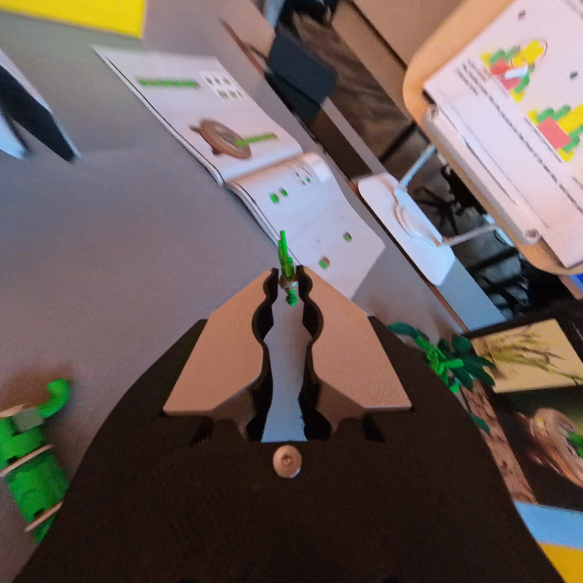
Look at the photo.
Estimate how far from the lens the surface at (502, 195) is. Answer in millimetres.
292 millimetres
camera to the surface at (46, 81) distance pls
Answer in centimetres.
21.5 centimetres
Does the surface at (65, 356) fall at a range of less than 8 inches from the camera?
yes
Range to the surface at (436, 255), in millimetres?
460 millimetres
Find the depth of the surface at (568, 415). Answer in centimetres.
24.7 centimetres
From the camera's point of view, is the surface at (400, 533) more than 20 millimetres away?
yes
